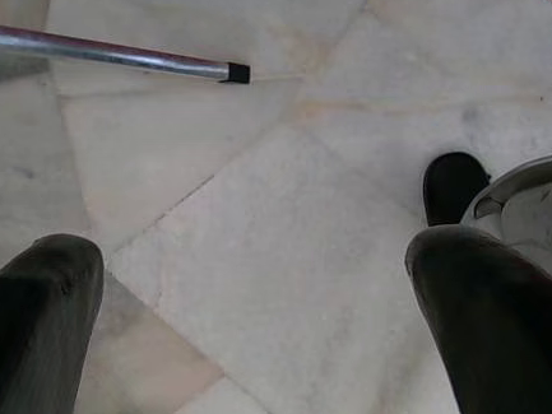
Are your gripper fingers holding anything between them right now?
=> No, nothing.
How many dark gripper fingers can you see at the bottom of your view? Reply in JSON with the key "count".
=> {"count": 2}
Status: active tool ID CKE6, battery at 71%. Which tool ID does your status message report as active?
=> CKE6
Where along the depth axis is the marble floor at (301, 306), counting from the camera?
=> 65.8 cm, roughly.
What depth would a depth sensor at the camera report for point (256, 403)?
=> Estimated at 67.9 cm.
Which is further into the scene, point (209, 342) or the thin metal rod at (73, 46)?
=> Point (209, 342) is the more distant one.
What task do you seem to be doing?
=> I seem to be moving my open gripper over the floor, perhaps to pick something up, though the exact task isn't clear.
